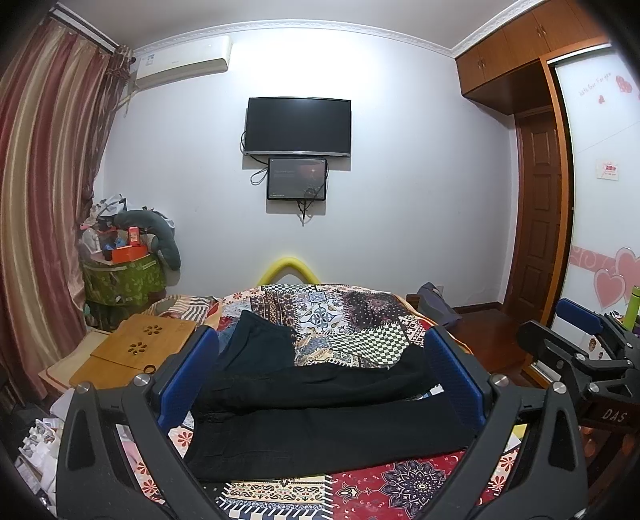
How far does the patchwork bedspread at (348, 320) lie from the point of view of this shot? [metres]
The camera is 0.90 metres from the patchwork bedspread at (348, 320).
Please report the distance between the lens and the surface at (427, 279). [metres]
Estimated at 1.95 metres.
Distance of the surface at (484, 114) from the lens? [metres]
Depth: 1.65 metres.
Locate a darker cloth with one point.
(256, 348)
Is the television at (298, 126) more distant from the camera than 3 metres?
no
